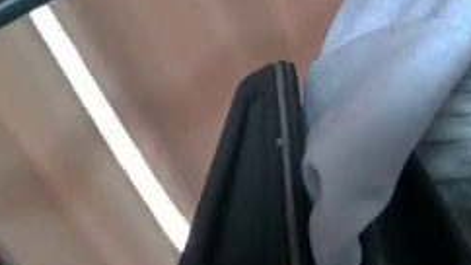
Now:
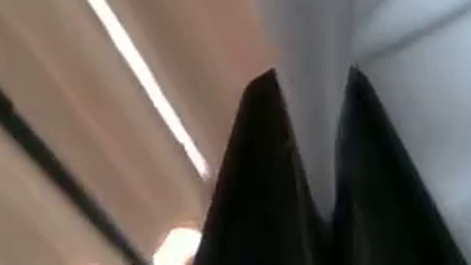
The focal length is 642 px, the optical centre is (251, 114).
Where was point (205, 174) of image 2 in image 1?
out of view
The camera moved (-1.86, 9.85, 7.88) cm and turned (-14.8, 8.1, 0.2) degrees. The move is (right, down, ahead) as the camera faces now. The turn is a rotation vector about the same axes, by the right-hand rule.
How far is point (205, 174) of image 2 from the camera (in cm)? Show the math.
Match in image 1: out of view, so can't triangulate
Depth ≈ 110.1 cm
